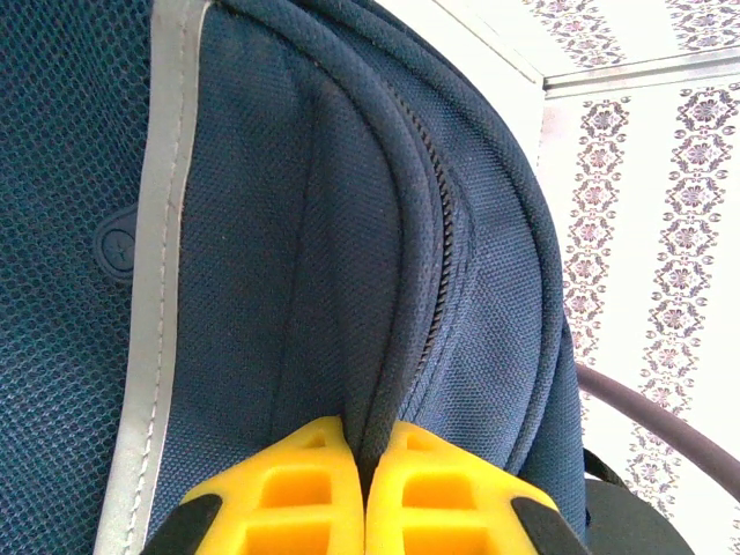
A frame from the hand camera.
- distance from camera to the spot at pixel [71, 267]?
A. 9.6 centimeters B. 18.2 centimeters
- A. 9.6 centimeters
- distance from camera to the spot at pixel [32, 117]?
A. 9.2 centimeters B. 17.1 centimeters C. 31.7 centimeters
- A. 9.2 centimeters
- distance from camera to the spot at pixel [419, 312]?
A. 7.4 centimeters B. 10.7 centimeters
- A. 7.4 centimeters
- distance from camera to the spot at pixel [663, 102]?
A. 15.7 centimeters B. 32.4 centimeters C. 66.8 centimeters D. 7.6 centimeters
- C. 66.8 centimeters
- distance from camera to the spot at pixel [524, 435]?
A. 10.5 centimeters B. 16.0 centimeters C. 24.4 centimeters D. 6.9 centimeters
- A. 10.5 centimeters
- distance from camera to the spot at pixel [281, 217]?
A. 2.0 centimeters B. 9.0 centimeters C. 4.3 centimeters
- B. 9.0 centimeters
